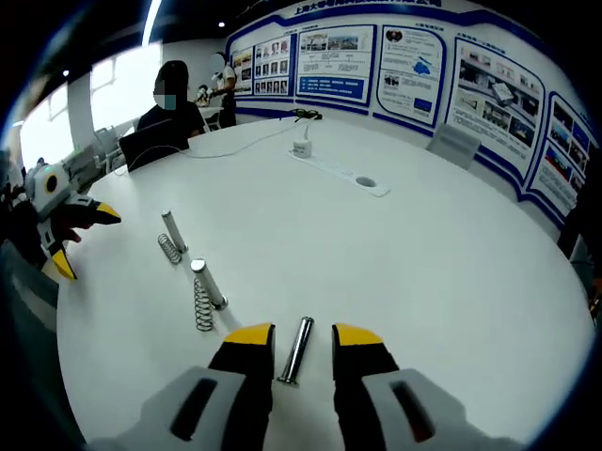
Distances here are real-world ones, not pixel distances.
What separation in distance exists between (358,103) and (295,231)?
2261mm

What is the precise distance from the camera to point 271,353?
80 mm

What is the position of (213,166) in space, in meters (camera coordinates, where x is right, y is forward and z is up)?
(-0.202, 0.394, 0.146)

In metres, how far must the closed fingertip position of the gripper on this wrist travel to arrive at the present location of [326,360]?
0.043

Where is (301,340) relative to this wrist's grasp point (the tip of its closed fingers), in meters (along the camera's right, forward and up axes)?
(-0.006, 0.013, -0.023)

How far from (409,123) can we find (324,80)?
120.9 centimetres

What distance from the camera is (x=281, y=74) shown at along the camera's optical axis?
2.348 m

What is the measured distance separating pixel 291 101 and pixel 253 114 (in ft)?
3.898

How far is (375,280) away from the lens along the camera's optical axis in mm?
195

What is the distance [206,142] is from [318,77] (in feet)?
7.454

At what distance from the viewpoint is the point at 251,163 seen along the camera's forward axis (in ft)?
1.330

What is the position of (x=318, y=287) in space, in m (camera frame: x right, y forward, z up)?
(0.013, 0.186, -0.053)

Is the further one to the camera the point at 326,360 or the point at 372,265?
the point at 372,265

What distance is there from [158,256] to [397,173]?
0.491 meters

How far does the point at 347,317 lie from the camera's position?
0.535 feet

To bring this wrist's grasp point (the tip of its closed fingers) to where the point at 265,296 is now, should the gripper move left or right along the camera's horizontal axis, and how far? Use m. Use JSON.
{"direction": "left", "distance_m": 0.040}

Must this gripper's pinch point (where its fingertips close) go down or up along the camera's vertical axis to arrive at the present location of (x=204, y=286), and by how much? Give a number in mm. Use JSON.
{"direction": "up", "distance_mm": 20}

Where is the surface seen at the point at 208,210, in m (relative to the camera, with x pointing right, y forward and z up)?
(-0.143, 0.270, 0.031)

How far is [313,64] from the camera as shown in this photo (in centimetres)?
190.6

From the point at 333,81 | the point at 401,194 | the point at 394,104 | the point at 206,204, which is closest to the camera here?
the point at 206,204

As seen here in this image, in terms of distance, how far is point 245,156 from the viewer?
0.442 meters

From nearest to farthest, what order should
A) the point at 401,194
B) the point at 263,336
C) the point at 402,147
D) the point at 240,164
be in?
the point at 263,336 → the point at 401,194 → the point at 240,164 → the point at 402,147

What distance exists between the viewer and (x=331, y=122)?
86.6cm

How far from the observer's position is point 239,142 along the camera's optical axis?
0.541 metres

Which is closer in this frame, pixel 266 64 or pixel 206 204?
pixel 206 204

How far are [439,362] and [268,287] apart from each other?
0.183 meters

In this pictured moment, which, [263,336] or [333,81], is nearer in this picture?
[263,336]
